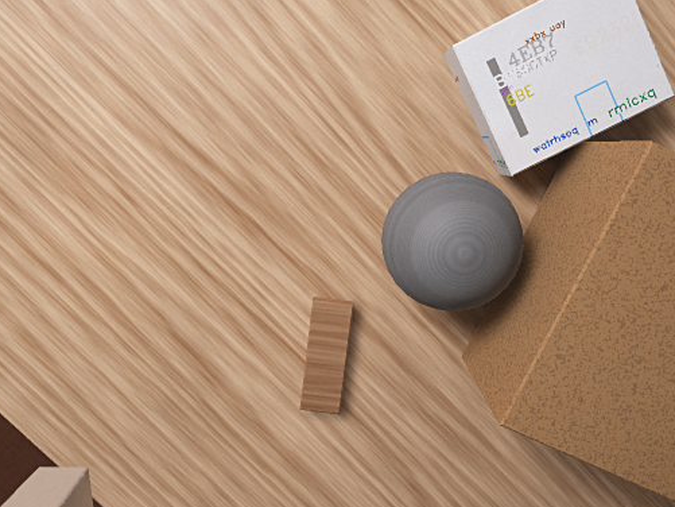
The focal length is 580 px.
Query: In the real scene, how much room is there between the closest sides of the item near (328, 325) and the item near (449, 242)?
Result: 0.027 metres
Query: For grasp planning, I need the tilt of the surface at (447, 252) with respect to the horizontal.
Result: 11°
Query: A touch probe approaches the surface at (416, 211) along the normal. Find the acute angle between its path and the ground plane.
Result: 38°
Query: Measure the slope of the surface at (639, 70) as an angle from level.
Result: 0°
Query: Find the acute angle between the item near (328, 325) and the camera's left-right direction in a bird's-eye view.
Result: 83°
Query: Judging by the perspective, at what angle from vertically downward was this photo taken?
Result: 11°
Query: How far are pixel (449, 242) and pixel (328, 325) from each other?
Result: 0.080 metres
